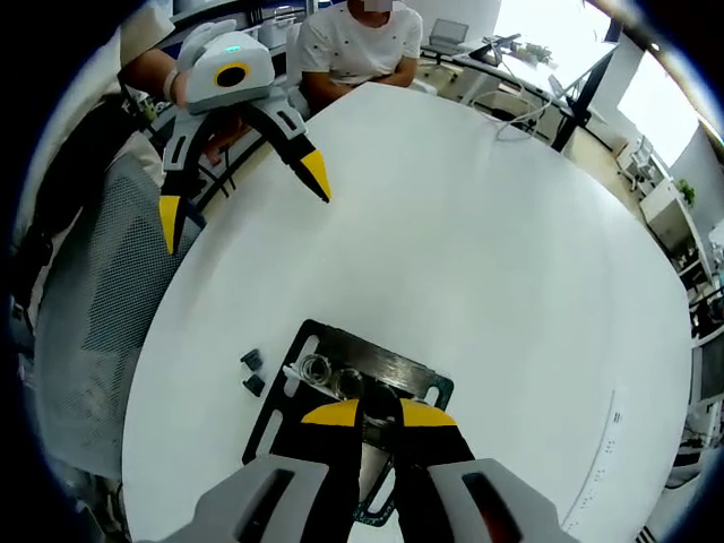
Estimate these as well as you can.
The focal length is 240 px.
What's the depth of pixel (227, 408) in this frame in cm? Just the number. Answer: 16.4
Pixel (178, 371) and pixel (554, 326): distance in cm? Just the number. Answer: 39.5
camera to pixel (425, 206) distance pls
[cm] Just the number. Answer: 24.9
